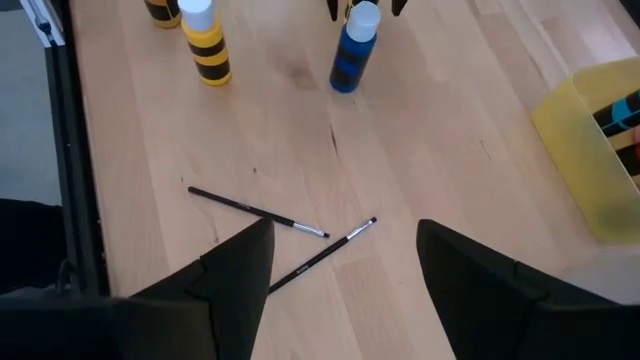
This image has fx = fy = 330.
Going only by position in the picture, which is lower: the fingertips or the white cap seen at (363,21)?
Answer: the fingertips
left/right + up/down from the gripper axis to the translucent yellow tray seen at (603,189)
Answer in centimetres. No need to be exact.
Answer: 27cm to the right, 7cm down
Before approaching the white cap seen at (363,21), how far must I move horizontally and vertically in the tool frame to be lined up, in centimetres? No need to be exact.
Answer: 3cm to the right, 8cm up
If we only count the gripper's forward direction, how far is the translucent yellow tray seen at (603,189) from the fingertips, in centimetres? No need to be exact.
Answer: 20cm
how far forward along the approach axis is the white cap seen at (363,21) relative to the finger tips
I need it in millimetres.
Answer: 210mm
